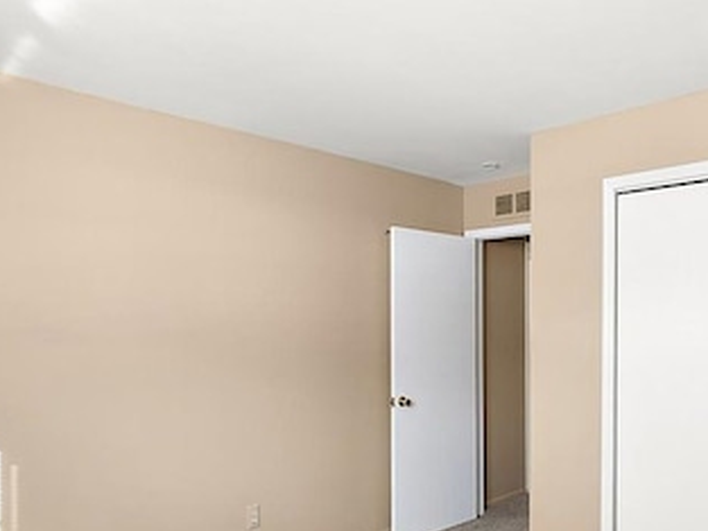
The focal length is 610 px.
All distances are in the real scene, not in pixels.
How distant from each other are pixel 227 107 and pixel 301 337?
4.18 ft

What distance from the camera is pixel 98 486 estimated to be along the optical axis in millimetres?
2930

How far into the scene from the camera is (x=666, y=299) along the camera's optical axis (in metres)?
2.54

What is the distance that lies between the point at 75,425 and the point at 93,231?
858mm

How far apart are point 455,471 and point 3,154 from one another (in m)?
3.02

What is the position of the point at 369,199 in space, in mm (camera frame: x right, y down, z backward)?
(137, -400, -4002)

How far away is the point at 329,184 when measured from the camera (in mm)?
3832

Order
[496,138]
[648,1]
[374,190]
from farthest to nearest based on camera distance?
[374,190] > [496,138] > [648,1]

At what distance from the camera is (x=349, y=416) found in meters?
3.77

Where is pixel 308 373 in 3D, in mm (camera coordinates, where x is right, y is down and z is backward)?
(-233, 639, -3632)

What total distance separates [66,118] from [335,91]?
1.16 m

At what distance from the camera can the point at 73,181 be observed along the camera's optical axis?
3022 millimetres

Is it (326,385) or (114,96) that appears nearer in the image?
(114,96)

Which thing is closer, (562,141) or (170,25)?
(170,25)

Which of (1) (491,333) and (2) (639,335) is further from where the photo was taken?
(1) (491,333)

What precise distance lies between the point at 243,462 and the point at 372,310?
1195mm

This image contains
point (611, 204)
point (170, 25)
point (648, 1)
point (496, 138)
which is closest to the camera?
point (648, 1)

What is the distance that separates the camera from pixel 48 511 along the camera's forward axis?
2798mm

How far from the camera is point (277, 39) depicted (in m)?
2.39

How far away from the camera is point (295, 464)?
352 cm

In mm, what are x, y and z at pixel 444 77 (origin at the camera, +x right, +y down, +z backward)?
(394, -760, -2594)

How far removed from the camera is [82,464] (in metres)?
2.90

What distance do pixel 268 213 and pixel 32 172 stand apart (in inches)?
42.2
